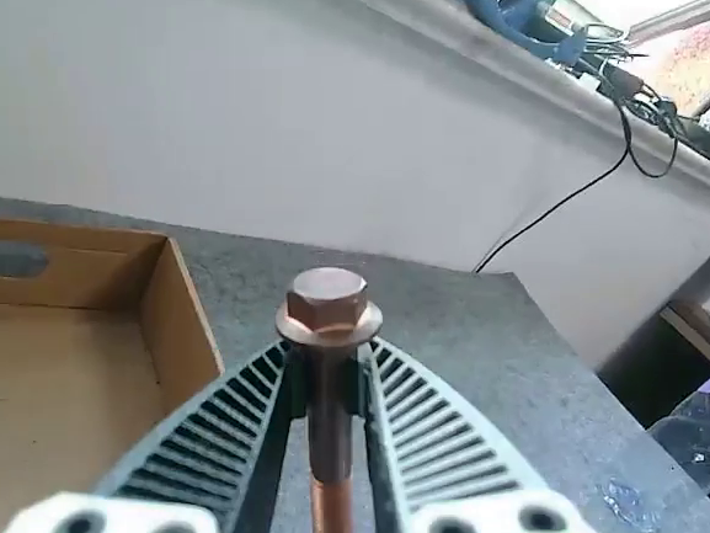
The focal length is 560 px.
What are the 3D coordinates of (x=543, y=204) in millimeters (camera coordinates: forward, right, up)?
(704, 234, 77)

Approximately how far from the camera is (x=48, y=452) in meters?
0.268

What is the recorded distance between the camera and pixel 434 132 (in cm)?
55.4

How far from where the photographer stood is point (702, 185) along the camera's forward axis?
0.812 m

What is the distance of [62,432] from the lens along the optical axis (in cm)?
27.9

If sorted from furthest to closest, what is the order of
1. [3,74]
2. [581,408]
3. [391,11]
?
1. [581,408]
2. [391,11]
3. [3,74]

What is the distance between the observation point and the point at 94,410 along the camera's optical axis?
0.300 metres

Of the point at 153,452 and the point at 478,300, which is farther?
the point at 478,300

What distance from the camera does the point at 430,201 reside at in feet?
2.011

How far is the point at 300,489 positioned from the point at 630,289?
76.9 centimetres

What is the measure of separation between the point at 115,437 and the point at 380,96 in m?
0.353

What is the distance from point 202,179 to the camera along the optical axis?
473mm

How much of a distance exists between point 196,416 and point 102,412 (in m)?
0.239

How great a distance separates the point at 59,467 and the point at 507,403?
15.85 inches

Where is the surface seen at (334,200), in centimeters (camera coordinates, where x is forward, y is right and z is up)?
(55.1, -2.1, 6.6)

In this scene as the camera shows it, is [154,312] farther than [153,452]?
Yes

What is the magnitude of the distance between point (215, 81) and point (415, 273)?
12.78 inches

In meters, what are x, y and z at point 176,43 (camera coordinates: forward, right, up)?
(0.391, -0.127, 0.158)

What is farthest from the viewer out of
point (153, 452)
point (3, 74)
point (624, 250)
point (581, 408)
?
point (624, 250)

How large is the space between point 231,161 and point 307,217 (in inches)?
4.04

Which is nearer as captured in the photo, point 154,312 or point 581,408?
point 154,312

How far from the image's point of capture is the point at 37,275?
325 millimetres

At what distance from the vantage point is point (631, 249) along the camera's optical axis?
84.9 cm
